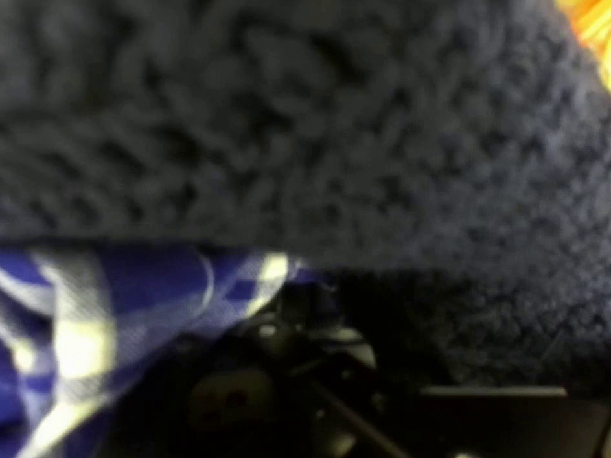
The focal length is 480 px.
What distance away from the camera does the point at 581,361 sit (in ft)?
0.35

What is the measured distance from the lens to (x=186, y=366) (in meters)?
0.10

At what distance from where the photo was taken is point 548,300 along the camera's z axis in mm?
97

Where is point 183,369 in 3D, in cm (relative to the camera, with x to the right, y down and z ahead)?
(-2.5, 2.9, 10.1)

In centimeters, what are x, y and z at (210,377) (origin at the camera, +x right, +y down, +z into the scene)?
(-2.0, 3.2, 10.5)

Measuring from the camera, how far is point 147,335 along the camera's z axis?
81mm

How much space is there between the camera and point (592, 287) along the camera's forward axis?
0.10 metres

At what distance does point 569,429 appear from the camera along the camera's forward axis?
0.269 ft

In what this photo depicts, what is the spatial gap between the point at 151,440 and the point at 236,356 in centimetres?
2.9

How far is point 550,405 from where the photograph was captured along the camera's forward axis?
88mm

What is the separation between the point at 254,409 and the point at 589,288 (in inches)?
3.00

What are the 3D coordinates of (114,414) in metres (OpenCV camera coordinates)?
(-0.034, 0.033, 0.089)

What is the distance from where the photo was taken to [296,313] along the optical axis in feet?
0.41

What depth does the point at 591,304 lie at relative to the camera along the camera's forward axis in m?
0.10
